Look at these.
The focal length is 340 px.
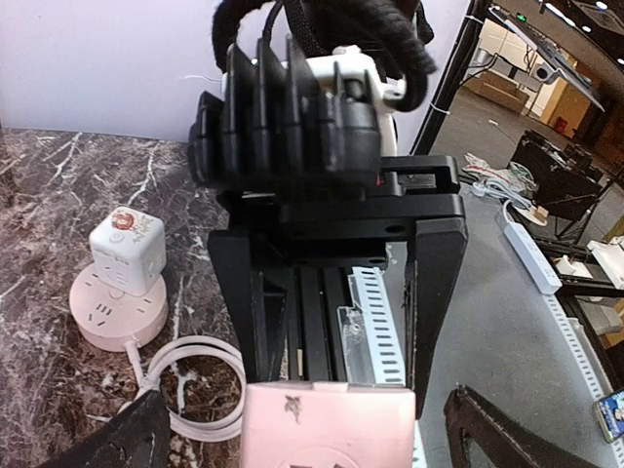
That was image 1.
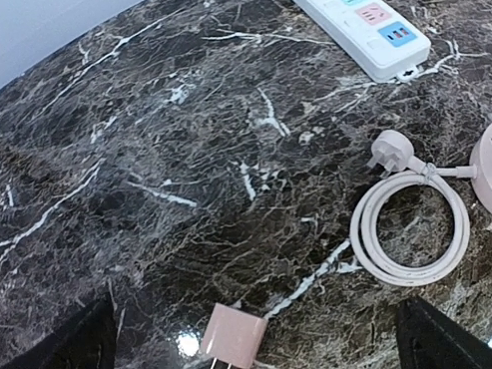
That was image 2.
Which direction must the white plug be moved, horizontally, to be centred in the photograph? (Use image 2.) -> Left.
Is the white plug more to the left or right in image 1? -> Left.
